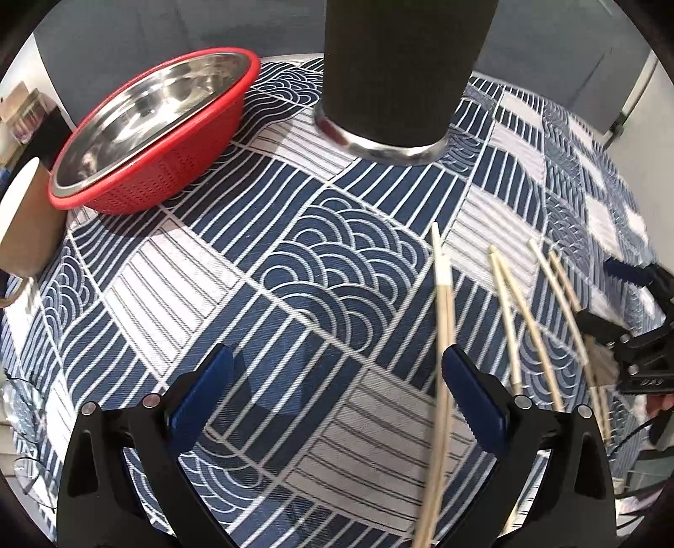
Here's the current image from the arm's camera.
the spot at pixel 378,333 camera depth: 12.4 centimeters
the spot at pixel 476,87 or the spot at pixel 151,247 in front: The spot at pixel 151,247
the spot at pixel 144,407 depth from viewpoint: 5.7 centimeters
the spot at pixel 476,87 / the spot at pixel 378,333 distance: 36.3 centimeters
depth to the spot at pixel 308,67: 23.1 centimeters
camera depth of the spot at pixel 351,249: 14.0 centimeters
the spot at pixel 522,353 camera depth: 12.3 centimeters
